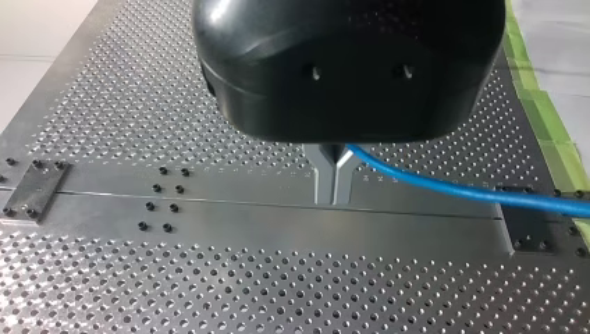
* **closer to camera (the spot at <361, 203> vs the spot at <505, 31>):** the spot at <361, 203>
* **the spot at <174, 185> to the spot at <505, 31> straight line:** 26.8 inches
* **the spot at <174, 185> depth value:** 22.1 inches
